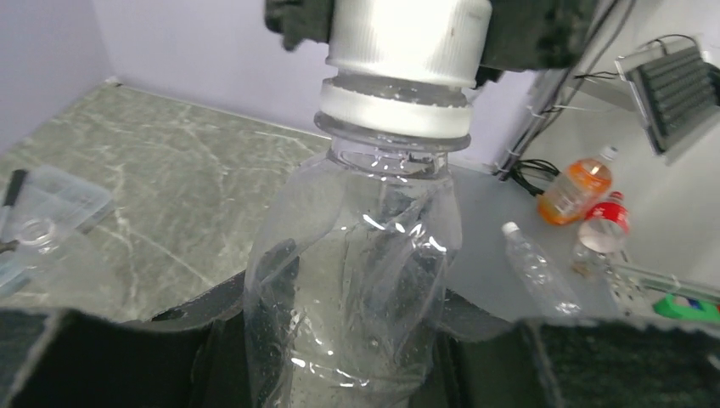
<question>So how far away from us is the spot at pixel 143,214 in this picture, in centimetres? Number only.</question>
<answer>64.4</answer>
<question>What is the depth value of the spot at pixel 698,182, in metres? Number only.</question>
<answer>1.175</answer>
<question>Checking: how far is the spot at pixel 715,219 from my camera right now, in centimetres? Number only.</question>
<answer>129.6</answer>
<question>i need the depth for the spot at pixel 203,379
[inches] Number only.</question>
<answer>2.4</answer>
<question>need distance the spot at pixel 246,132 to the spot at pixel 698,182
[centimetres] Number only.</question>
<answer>140.3</answer>
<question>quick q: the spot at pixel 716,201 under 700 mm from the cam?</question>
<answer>No.</answer>
